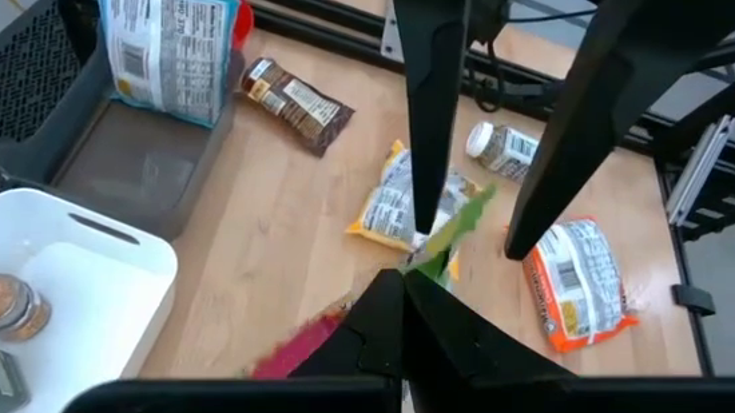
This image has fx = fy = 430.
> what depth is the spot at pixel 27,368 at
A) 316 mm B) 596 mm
A
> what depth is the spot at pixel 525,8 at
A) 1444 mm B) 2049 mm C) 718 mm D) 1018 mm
C
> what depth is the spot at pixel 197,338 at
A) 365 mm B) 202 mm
A
